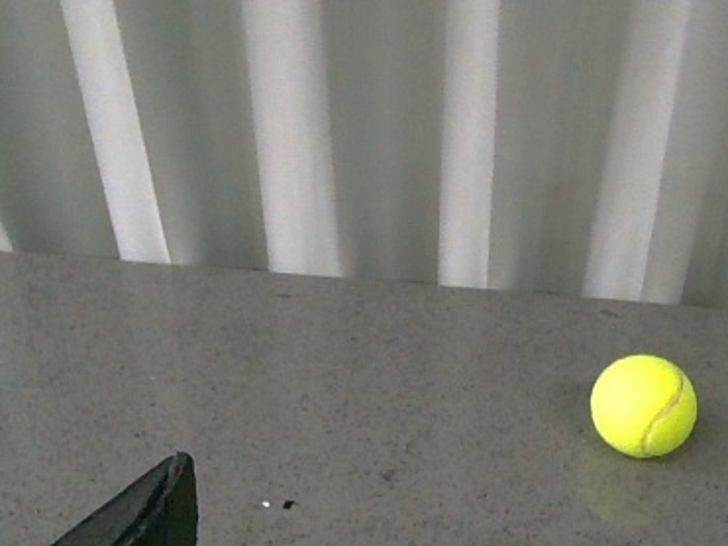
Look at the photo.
How far is the surface at (311, 499) from the surface at (460, 325), in centimetres? Roughly is fine. -> 22 centimetres
camera to the surface at (550, 491) distance pls
Use centimetres. Roughly is fine. -> 46 centimetres
How much distance lies between the surface at (520, 393) and the surface at (550, 491), point to point, in centimetres? Roughly is fine. -> 10 centimetres
What distance is the surface at (520, 393) from the camera at, in centimetres? Roughly is fine. -> 55 centimetres
